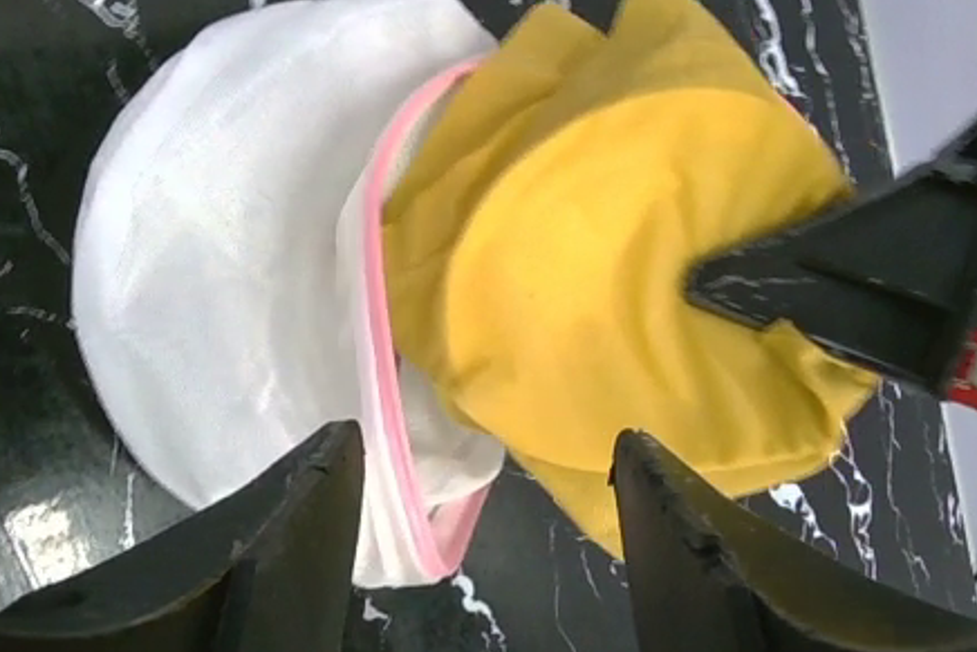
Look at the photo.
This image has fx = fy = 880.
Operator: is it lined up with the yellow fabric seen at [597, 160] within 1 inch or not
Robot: no
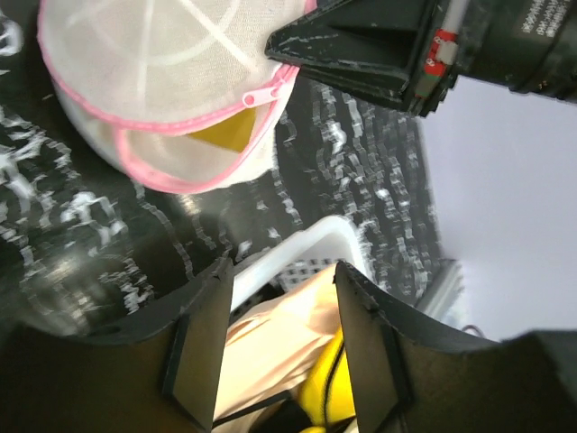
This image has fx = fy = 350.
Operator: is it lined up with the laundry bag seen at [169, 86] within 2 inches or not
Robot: no
